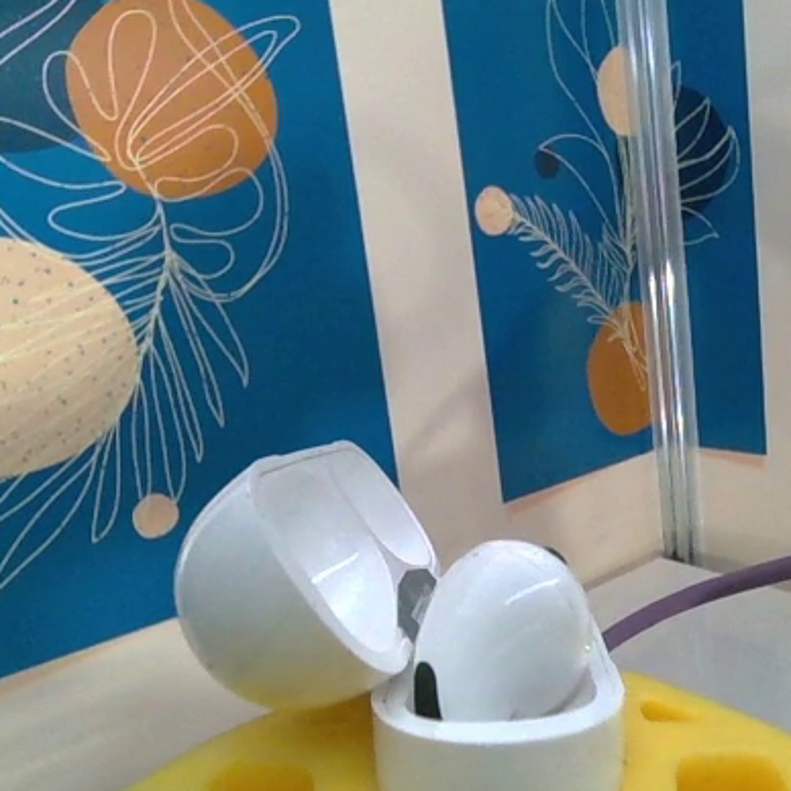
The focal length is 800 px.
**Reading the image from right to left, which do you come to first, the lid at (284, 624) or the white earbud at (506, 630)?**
The white earbud

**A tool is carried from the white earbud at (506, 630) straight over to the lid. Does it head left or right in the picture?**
Left

